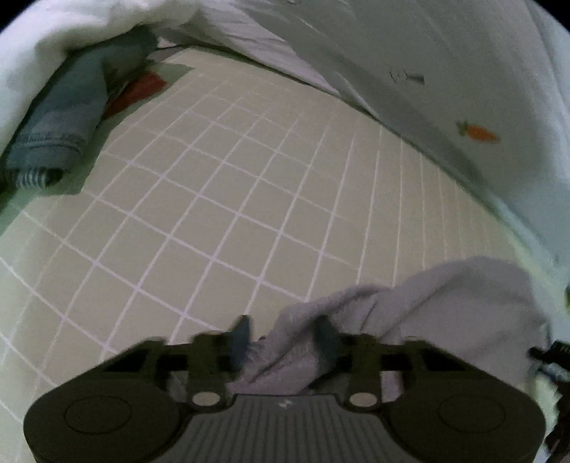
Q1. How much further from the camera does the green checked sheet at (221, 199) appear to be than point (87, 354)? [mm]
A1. 86mm

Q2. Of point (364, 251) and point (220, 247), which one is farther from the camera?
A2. point (364, 251)

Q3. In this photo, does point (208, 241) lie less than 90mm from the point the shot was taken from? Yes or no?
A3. no

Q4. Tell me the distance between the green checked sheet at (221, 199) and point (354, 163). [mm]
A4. 173mm

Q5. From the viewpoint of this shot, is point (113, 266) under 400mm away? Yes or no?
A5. yes

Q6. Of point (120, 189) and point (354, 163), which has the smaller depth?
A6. point (120, 189)

